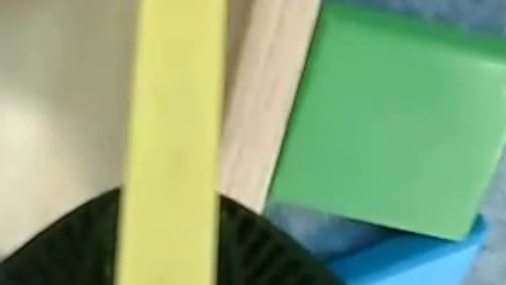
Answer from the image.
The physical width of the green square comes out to 34 mm.
